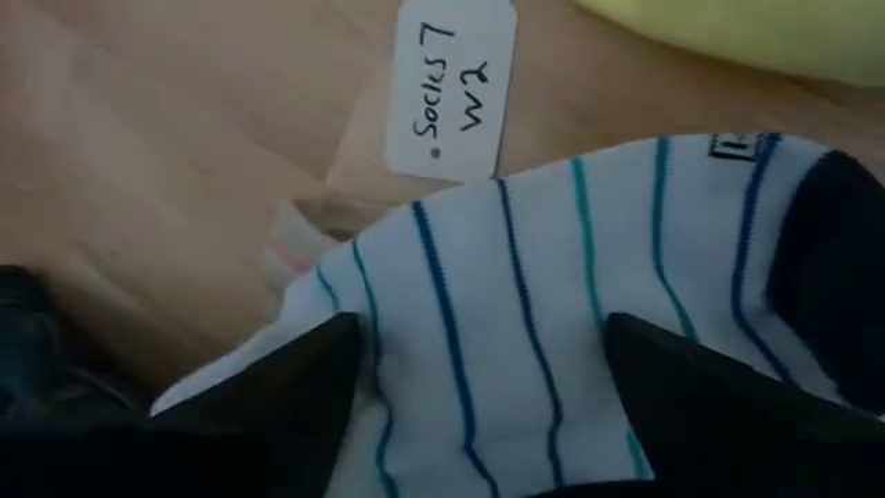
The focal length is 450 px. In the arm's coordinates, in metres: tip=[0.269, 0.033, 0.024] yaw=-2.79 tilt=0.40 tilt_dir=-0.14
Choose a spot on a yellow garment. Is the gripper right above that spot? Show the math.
Yellow garment: at (816, 39)
Going straight down, the gripper lands at: (491, 327)
Gap right in the picture ≈ 0.063 m
Gap up in the picture ≈ 0.063 m
Picture right, in the arm's axes = (cos(yaw), sin(yaw)) = (cos(-2.79), sin(-2.79)) = (-0.939, -0.344)
Picture up, in the arm's axes = (-sin(yaw), cos(yaw)) = (0.344, -0.939)
Move = gap right × picture right + gap up × picture up = 0.063 × (-0.939, -0.344) + 0.063 × (0.344, -0.939) = (-0.037, -0.081) m
Goal = tip + move = (0.269, 0.033) + (-0.037, -0.081) = (0.232, -0.048) m
Length of the move = √((-0.037)² + (-0.081)²) = 0.089 m
Lined up (within 0.02 m)? 0.089 ≥ 0.02, so no
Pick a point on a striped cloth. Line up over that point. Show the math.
Striped cloth: at (484, 281)
Going straight down, the gripper lands at: (491, 327)
Gap right in the picture ≈ -0.001 m
Gap up in the picture ≈ 0.011 m
Picture right, in the arm's axes = (cos(yaw), sin(yaw)) = (cos(-2.79), sin(-2.79)) = (-0.939, -0.344)
Picture up, in the arm's axes = (-sin(yaw), cos(yaw)) = (0.344, -0.939)
Move = gap right × picture right + gap up × picture up = -0.001 × (-0.939, -0.344) + 0.011 × (0.344, -0.939) = (0.005, -0.010) m
Goal = tip + move = (0.269, 0.033) + (0.005, -0.010) = (0.274, 0.023) m
Length of the move = √(0.005² + (-0.010)²) = 0.011 m
Lined up to begin with (within 0.02 m)? 0.011 < 0.02, so yes
